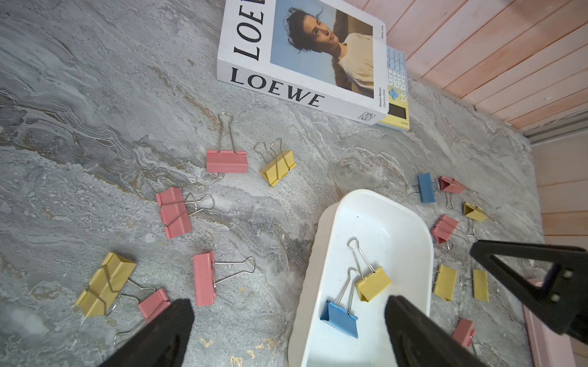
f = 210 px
Operator: sideways and vertical correction to aim the gripper at the blue binder clip located at (x=337, y=316)?
Robot: right 6.5 cm / down 17.6 cm
Operator: Closer to the TCP: the white book or the pink clip located at (x=464, y=331)?
Robot: the white book
Operator: how far forward must the claw go to be level with the shallow white plastic tray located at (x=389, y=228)
Robot: 19.5 cm
Operator: Quick one: fingertip distance to the yellow clip located at (x=96, y=298)?
Robot: 20.9 cm
